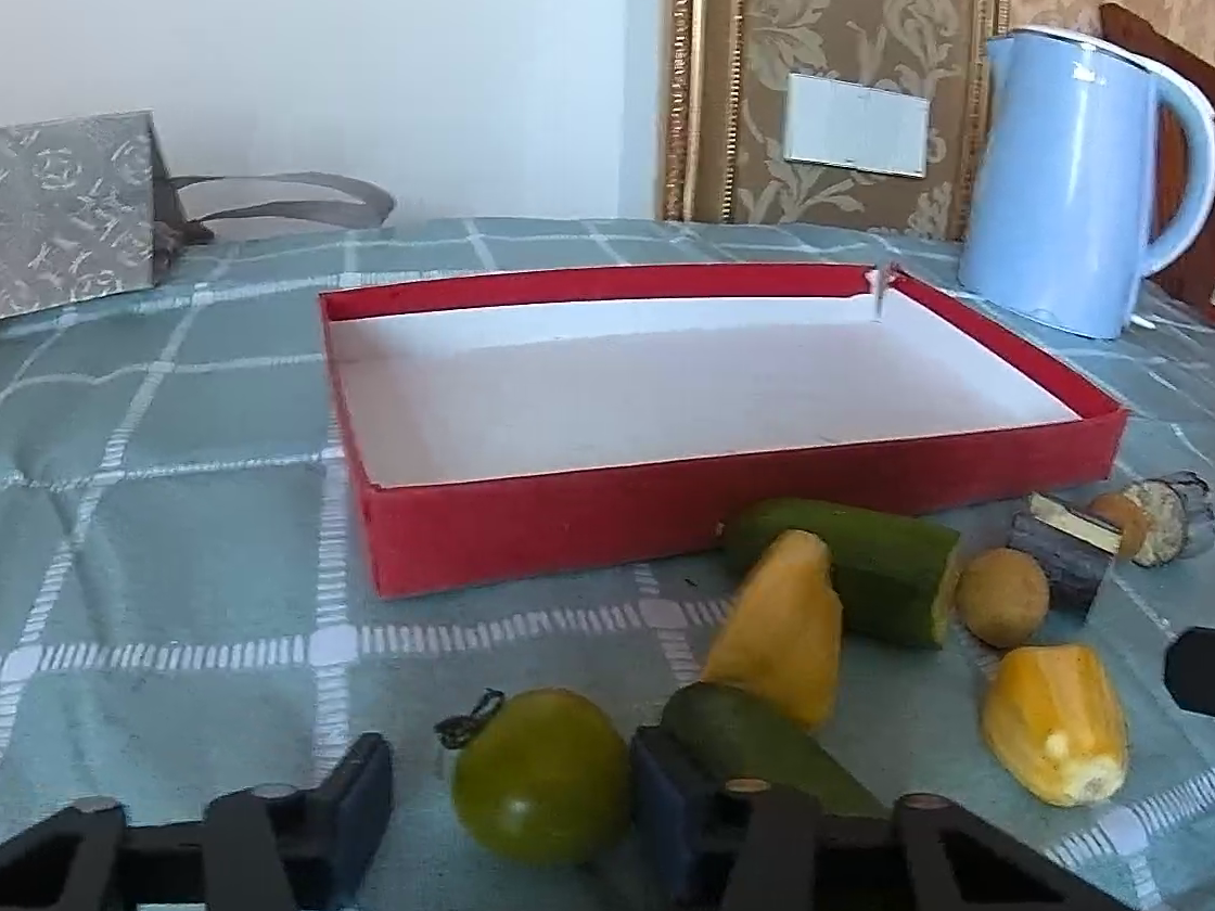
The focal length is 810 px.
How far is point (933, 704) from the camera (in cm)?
19.1
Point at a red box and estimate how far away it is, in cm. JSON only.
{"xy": [582, 415], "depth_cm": 31.3}
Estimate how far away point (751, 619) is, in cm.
17.0
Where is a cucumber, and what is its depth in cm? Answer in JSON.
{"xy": [895, 573], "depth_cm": 19.7}
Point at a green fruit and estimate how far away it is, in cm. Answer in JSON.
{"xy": [539, 783], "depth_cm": 13.3}
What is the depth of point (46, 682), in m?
0.19
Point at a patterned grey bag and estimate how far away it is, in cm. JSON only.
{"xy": [9, 220], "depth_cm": 40.7}
